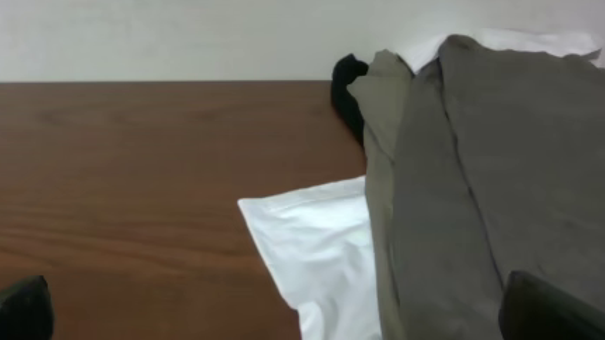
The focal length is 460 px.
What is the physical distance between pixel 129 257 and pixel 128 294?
37 mm

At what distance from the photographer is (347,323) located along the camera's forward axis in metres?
0.291

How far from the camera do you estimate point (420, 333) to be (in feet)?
0.833

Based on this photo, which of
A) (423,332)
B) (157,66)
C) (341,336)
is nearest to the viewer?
(423,332)

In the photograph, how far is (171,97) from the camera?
574mm

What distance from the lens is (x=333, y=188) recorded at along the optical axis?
1.331 ft

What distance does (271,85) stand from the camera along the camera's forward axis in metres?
0.603

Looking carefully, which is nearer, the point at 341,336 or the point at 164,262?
the point at 341,336

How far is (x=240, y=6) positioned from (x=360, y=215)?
32.6 cm

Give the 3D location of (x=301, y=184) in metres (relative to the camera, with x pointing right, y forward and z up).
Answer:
(-0.002, 0.418, -0.013)

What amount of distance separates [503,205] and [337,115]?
0.779 ft

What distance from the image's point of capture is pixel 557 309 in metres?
0.081

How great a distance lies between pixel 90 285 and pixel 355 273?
18.7 cm

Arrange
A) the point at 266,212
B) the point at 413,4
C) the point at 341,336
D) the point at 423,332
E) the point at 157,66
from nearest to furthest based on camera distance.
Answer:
1. the point at 423,332
2. the point at 341,336
3. the point at 266,212
4. the point at 413,4
5. the point at 157,66

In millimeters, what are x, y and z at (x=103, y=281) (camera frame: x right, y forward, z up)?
(-143, 322, -80)

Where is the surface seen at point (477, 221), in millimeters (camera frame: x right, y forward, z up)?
(118, 318, -34)

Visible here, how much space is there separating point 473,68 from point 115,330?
0.425m

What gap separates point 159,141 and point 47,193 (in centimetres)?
12.3

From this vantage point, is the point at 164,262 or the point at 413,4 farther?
the point at 413,4

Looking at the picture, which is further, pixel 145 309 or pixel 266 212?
pixel 266 212

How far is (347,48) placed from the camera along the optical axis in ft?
1.913

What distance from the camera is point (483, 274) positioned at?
0.279m

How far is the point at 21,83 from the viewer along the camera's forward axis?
0.620 m
